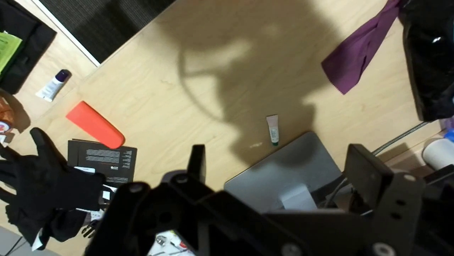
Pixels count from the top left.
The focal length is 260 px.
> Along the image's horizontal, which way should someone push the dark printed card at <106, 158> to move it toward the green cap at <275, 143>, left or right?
right
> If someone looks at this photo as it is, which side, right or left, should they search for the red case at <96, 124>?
left
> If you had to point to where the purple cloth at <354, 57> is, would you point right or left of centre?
right
